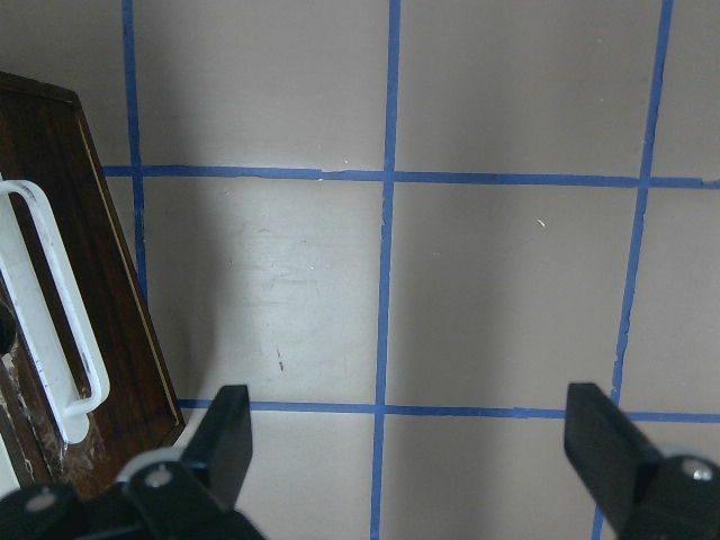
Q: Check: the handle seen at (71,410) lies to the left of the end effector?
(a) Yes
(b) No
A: (a)
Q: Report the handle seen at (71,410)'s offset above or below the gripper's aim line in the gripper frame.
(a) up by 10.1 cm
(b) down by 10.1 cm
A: (b)
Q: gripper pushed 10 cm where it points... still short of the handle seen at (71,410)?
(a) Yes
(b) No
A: (a)
